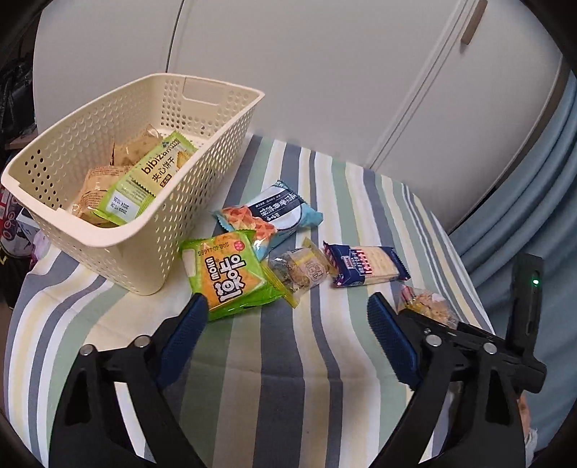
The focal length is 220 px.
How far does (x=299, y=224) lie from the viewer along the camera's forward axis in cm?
24.1

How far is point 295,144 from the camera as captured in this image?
41.0 cm

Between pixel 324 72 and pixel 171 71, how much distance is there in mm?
269

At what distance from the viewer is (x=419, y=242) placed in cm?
36.0

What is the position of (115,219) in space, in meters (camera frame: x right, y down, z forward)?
(-0.145, -0.015, 0.148)

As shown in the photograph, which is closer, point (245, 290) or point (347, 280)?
point (245, 290)

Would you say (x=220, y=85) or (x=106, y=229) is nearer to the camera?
(x=106, y=229)

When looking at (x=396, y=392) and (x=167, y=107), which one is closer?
(x=396, y=392)

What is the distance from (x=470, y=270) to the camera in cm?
46.7

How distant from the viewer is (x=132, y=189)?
15.4 centimetres

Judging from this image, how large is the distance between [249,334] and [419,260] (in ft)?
0.998

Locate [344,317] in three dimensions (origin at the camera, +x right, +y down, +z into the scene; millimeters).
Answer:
(59, 83, 211)

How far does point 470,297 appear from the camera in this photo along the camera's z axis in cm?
29.4

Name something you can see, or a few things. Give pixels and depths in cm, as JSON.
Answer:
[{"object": "green-orange snack packet", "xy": [234, 274], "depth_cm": 16.5}, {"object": "cream perforated plastic basket", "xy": [144, 230], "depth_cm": 10.1}]

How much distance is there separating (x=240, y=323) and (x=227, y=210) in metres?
0.121

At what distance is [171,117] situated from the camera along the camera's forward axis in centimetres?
29.9

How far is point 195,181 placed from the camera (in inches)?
6.34

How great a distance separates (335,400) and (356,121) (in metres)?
0.431
